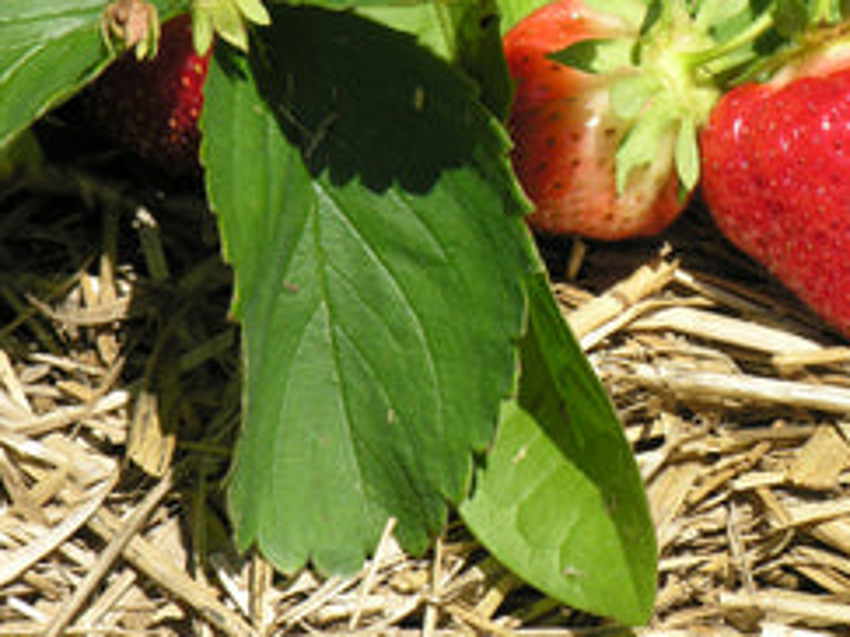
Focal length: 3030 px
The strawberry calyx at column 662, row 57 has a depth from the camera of 36.1cm.
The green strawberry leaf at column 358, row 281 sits 34.2cm from the camera.
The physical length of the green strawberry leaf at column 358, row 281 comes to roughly 6.1cm.
